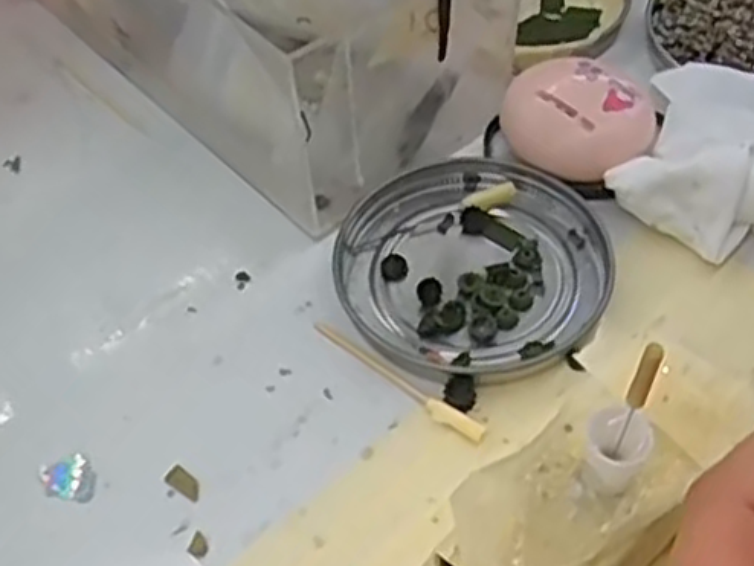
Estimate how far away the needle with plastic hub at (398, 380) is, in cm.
26.5
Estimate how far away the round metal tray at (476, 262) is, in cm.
29.0
